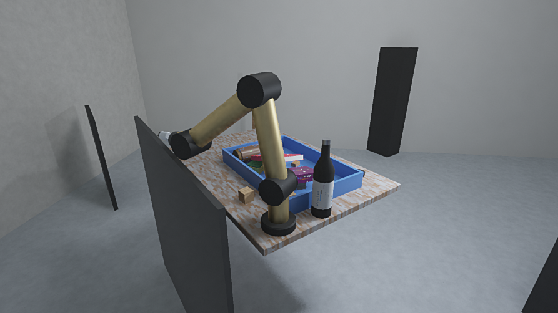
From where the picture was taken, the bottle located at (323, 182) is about 0.99 metres away.
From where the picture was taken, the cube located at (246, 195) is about 1.13 metres away.
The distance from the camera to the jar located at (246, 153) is 1.44 metres.
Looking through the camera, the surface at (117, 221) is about 2.45 metres away.
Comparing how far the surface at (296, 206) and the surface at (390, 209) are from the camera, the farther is the surface at (390, 209).
